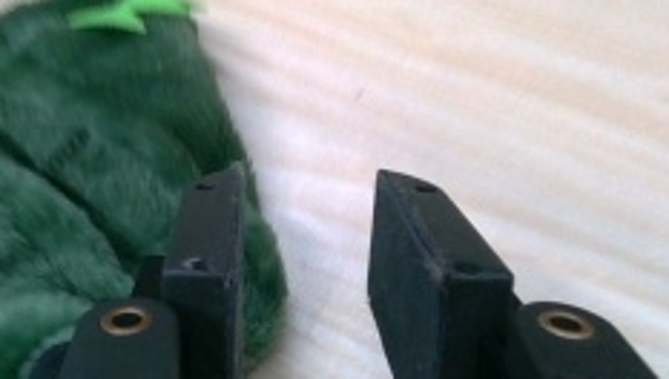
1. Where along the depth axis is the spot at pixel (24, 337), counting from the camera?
around 0.106 meters
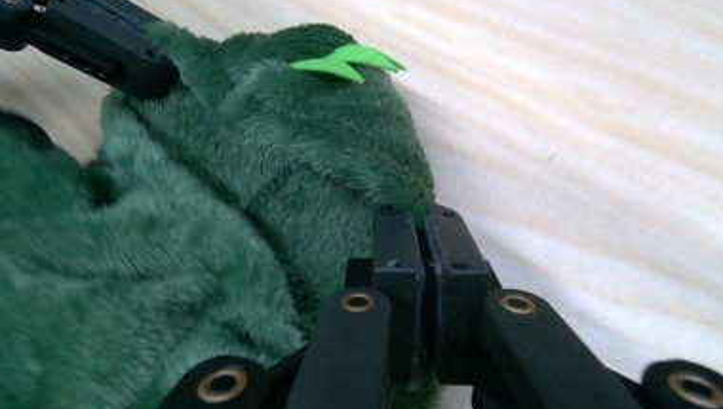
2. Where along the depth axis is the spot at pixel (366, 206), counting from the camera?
around 0.103 meters
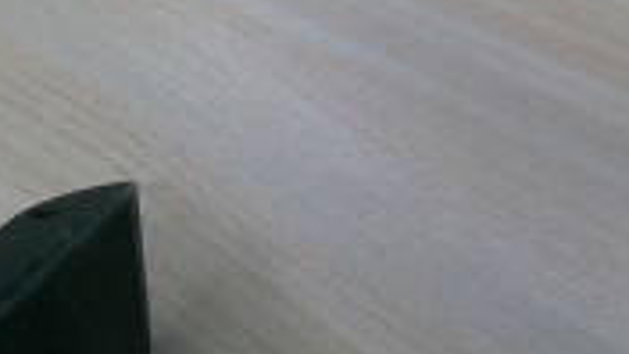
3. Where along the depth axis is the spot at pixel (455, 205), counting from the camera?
around 0.108 meters
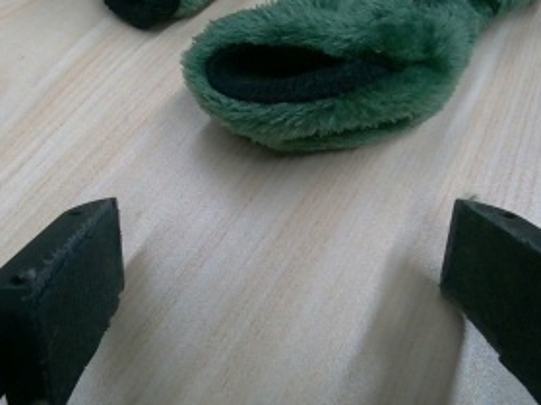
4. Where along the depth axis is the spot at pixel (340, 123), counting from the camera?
around 0.106 meters
